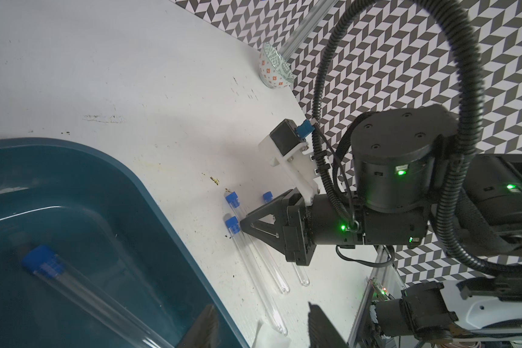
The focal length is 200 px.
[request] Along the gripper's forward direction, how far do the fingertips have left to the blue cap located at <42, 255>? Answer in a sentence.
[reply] Only counting the approach direction, the blue cap located at <42, 255> is forward of the fingertip plane by 4.9 centimetres.
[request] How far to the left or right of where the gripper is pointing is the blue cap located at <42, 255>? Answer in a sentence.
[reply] The sideways correction needed to align the end effector with the blue cap located at <42, 255> is 15.0 centimetres to the left.
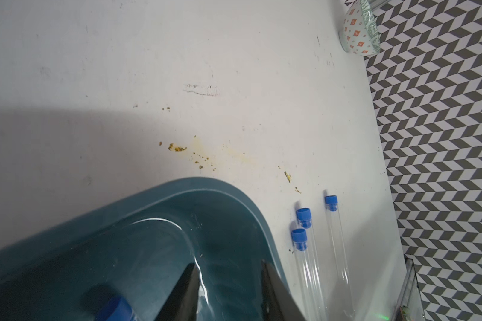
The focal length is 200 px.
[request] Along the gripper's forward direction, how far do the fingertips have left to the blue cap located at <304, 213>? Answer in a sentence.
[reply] Only counting the approach direction, the blue cap located at <304, 213> is forward of the fingertip plane by 12.0 centimetres.
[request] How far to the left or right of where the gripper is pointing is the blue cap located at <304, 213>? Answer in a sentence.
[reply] The sideways correction needed to align the end effector with the blue cap located at <304, 213> is 10.2 centimetres to the right.
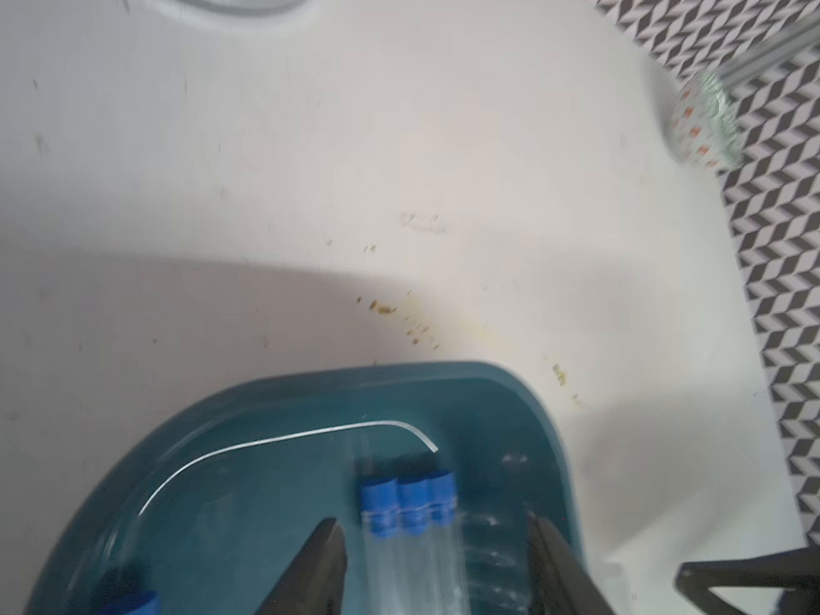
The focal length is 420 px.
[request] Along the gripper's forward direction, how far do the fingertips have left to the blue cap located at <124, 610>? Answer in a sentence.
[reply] Only counting the approach direction, the blue cap located at <124, 610> is forward of the fingertip plane by 0.6 centimetres.
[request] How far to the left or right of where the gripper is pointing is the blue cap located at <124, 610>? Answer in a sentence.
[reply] The sideways correction needed to align the end effector with the blue cap located at <124, 610> is 8.3 centimetres to the left.
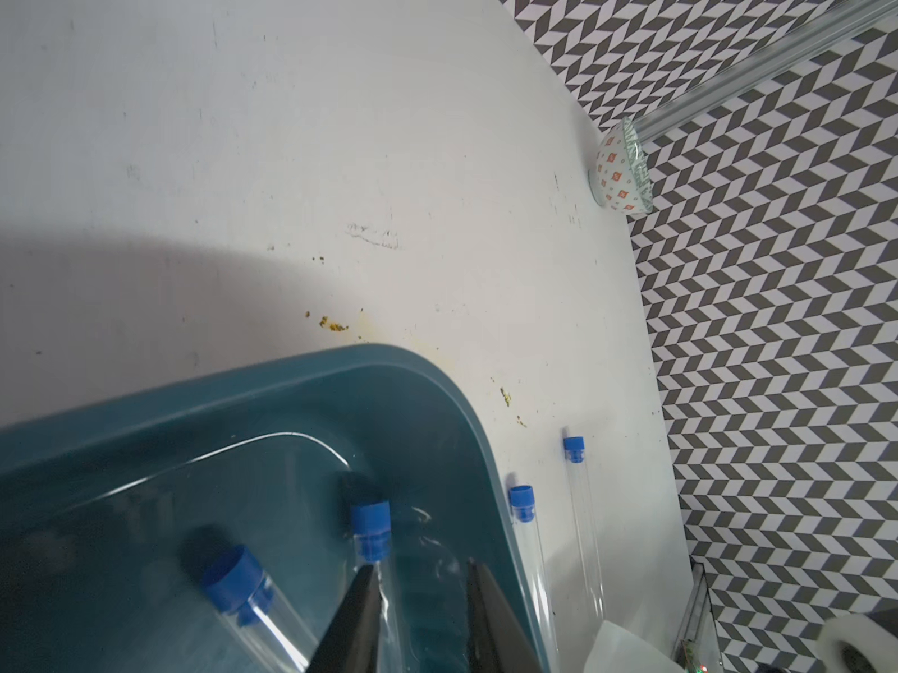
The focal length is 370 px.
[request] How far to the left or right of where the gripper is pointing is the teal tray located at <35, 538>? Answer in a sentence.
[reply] The sideways correction needed to align the end effector with the teal tray is 9.3 centimetres to the left.
